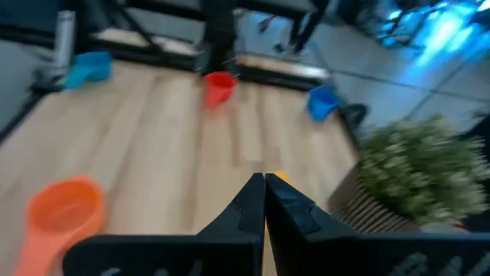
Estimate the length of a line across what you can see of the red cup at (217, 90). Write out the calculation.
True size ~ 6.6 cm
Edges: (207, 90), (233, 90)
Size in the image = 233 - 207 = 26 px
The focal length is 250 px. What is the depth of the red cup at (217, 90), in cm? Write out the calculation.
Depth = focal length * true size / size in the image = 250 * 6.6 / 26 = 63.5 cm
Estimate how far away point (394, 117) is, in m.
2.604
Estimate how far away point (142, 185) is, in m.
0.429
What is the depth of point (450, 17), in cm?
436.2
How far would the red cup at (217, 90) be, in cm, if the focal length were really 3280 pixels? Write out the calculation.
Depth = focal length * true size / size in the image = 3280 * 6.6 / 26 = 832.6 cm
